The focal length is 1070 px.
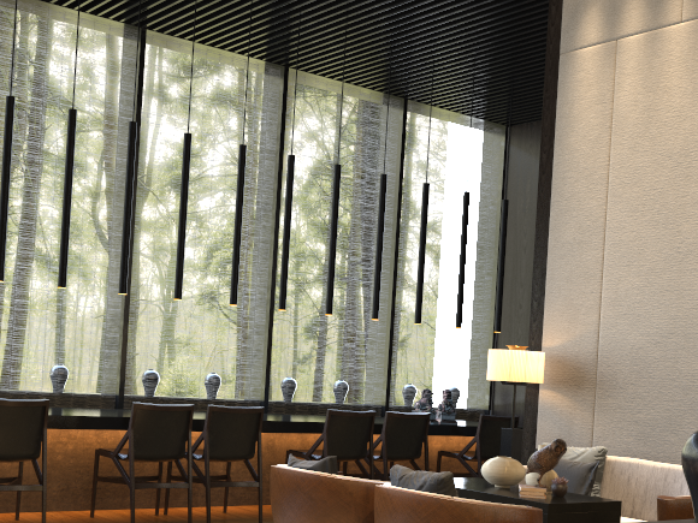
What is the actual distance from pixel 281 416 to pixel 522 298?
375 centimetres

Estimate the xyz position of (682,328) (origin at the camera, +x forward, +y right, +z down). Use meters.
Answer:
(6.53, 2.02, 0.41)

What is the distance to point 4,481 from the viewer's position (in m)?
6.69

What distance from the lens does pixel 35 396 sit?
8550mm

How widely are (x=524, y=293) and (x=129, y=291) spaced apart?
4529mm

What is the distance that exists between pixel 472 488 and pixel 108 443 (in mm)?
3075

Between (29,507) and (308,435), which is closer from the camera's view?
(29,507)

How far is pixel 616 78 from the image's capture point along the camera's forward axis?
23.5ft

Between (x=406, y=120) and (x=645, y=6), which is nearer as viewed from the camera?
(x=645, y=6)

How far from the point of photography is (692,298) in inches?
256

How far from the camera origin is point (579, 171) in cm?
731

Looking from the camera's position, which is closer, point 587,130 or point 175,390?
point 587,130

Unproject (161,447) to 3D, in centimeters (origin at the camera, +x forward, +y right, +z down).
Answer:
(702, -126, 125)

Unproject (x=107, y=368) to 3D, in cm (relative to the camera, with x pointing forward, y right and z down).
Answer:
(896, -206, 91)

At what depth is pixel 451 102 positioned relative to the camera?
1117cm

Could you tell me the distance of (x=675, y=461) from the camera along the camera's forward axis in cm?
644

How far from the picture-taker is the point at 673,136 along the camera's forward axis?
677 cm

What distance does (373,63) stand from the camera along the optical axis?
10039mm

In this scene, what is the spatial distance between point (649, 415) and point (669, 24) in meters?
2.44

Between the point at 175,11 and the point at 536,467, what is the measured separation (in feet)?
16.8

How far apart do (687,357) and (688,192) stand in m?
1.00

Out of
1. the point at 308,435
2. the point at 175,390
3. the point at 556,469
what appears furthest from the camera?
the point at 175,390

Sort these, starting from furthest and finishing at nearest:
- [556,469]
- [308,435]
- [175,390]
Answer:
[175,390] → [308,435] → [556,469]
